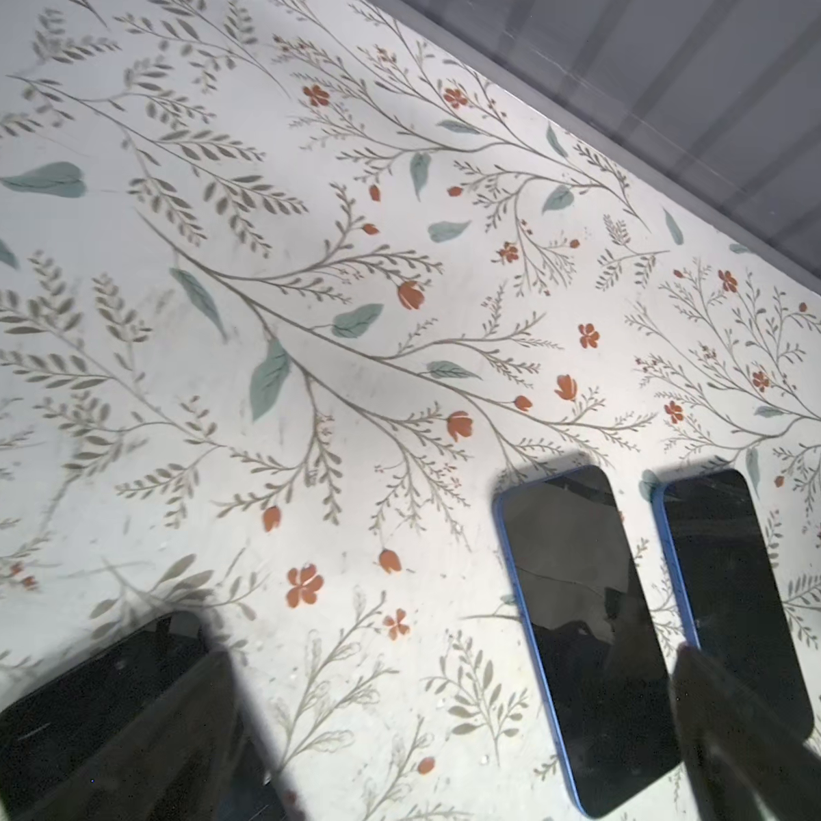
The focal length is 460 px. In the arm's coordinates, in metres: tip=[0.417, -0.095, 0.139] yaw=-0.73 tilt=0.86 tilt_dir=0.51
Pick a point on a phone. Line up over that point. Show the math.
Phone: at (585, 614)
Spot straight below the gripper: (351, 620)
Error right in the picture ≈ 0.116 m
Error up in the picture ≈ 0.001 m
Picture right, in the arm's axes = (cos(yaw), sin(yaw)) = (cos(-0.73), sin(-0.73)) = (0.745, -0.667)
Picture up, in the arm's axes = (-sin(yaw), cos(yaw)) = (0.667, 0.745)
Move = error right × picture right + error up × picture up = 0.116 × (0.745, -0.667) + 0.001 × (0.667, 0.745) = (0.087, -0.077) m
Target = tip + move = (0.417, -0.095) + (0.087, -0.077) = (0.504, -0.172) m
Distance to move = √(0.087² + (-0.077)²) = 0.116 m
Lined up before the move (within 0.02 m)? 0.116 ≥ 0.02, so no
